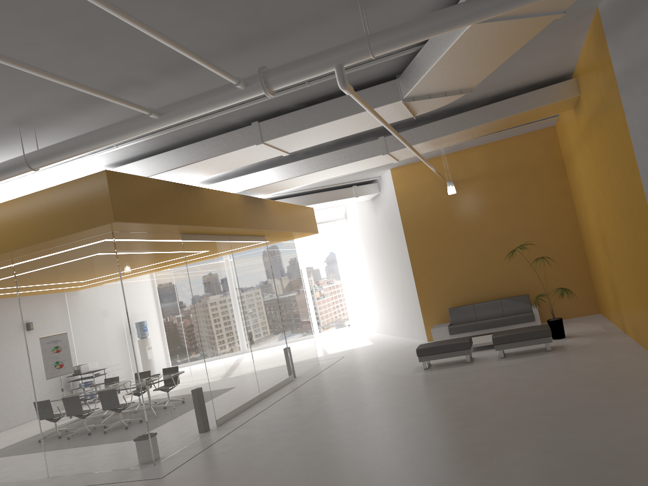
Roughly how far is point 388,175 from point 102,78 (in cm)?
974

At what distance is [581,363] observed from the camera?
27.7ft

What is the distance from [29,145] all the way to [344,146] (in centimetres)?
563

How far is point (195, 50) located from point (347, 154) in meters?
4.98

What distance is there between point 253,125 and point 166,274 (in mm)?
2769

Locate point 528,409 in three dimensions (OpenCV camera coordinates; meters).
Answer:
(2.44, 1.99, 6.72)

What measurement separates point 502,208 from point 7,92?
430 inches

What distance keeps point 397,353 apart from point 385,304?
389cm

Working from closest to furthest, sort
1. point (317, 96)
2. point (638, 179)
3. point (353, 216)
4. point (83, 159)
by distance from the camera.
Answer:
point (638, 179) → point (317, 96) → point (83, 159) → point (353, 216)

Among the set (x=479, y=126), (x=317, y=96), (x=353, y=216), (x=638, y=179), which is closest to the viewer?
(x=638, y=179)

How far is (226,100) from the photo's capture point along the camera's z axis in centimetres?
572

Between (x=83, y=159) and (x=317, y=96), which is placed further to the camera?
(x=83, y=159)

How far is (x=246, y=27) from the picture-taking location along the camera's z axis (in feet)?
17.6

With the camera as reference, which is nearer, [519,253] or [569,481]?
[569,481]

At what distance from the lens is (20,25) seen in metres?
4.54

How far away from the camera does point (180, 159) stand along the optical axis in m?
8.43

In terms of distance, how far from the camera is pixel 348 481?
218 inches

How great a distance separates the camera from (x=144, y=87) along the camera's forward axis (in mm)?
6249

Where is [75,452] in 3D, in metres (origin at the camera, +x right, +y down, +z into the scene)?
(-3.58, 3.02, 8.09)

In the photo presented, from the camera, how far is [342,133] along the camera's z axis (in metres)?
8.43

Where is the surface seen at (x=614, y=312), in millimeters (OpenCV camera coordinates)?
(5562, 1338, 10735)

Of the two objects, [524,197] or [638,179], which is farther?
[524,197]

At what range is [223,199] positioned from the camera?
10.2 meters
